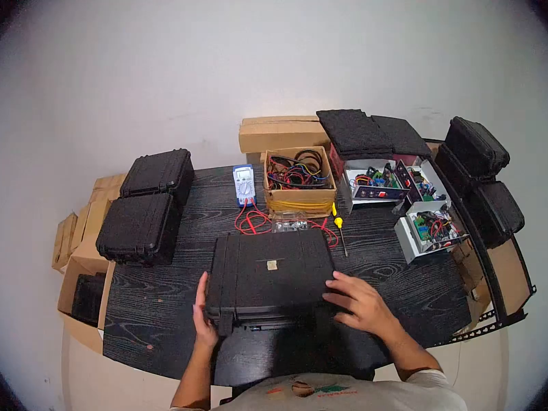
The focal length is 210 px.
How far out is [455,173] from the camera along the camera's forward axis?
1.817 ft

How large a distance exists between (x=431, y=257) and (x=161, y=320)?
865 millimetres

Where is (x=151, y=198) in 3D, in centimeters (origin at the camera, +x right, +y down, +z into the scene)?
(-39.4, -2.3, 59.6)

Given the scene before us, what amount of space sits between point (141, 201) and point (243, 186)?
349 mm

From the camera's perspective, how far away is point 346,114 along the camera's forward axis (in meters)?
0.70

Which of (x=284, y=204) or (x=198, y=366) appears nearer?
(x=198, y=366)

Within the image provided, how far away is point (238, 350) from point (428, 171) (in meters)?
0.87

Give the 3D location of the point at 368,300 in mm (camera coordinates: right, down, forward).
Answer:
(171, 173, 325)

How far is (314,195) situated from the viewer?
0.58 metres

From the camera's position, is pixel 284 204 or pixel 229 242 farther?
pixel 284 204

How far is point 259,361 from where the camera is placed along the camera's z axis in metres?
0.41

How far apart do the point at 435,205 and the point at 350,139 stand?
364mm

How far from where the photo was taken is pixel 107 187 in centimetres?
118.8

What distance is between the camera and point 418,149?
2.121ft

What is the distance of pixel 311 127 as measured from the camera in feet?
3.33

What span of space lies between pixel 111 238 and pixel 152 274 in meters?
0.17

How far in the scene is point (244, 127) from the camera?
3.366 feet

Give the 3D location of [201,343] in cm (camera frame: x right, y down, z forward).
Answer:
(-14.5, 27.7, 33.8)

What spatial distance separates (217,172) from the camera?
0.86m

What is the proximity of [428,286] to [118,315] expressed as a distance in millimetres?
965
